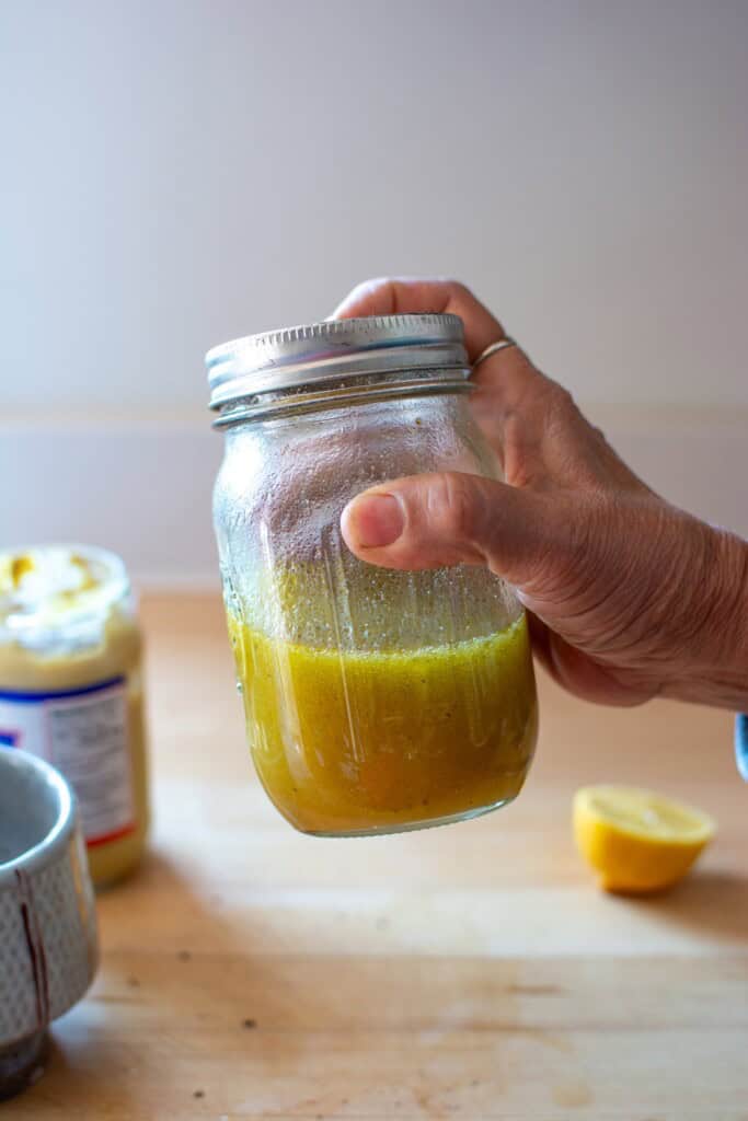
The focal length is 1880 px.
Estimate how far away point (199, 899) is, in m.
0.686
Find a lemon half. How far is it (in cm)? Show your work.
Pixel: (639, 836)
Endpoints: (573, 822), (700, 851)
Apparent size = √((700 - 573)² + (851 - 822)²) = 130 px
Real size ≈ 4.7 cm
Depth = focal length × real size / apparent size = 1880 × 4.7 / 130 = 68.0 cm
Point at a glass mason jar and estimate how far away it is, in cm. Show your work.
Pixel: (355, 624)
Endpoints: (314, 324), (409, 827)
Apparent size = √((409 - 314)² + (827 - 324)²) = 512 px
Real size ≈ 14.1 cm
Depth = focal length × real size / apparent size = 1880 × 14.1 / 512 = 51.8 cm
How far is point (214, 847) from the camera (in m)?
0.728
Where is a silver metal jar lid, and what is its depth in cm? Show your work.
Pixel: (335, 354)
Endpoints: (207, 371), (463, 335)
Apparent size = √((463 - 207)² + (371 - 335)²) = 259 px
Real size ≈ 7.0 cm
Depth = focal length × real size / apparent size = 1880 × 7.0 / 259 = 50.8 cm
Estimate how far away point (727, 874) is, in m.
0.703
